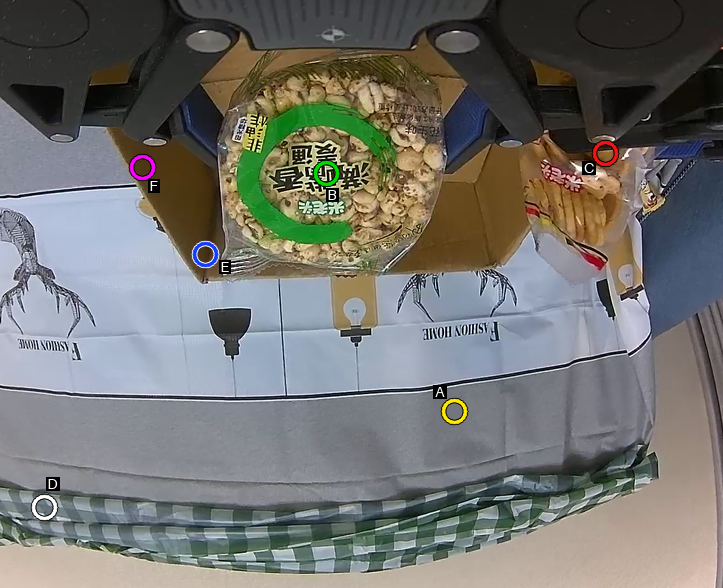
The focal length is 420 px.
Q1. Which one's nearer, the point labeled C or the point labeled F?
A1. the point labeled C

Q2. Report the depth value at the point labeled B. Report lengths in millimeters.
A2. 125 millimeters

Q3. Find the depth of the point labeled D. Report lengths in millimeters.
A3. 496 millimeters

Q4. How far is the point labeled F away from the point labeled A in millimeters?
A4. 511 millimeters

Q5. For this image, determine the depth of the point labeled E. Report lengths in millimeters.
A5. 360 millimeters

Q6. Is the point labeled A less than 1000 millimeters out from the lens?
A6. yes

